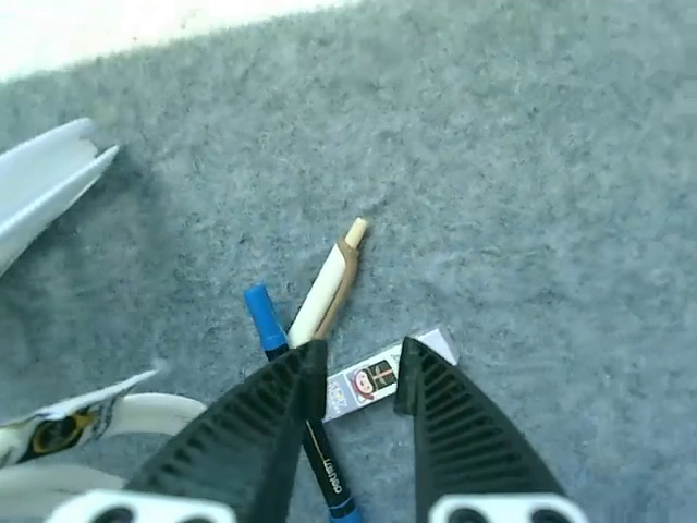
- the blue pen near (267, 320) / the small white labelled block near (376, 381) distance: 4.9 cm
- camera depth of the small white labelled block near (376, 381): 19.1 cm
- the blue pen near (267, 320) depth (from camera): 19.4 cm
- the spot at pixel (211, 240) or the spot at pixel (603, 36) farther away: The spot at pixel (211, 240)
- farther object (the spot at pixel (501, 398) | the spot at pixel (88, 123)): The spot at pixel (88, 123)
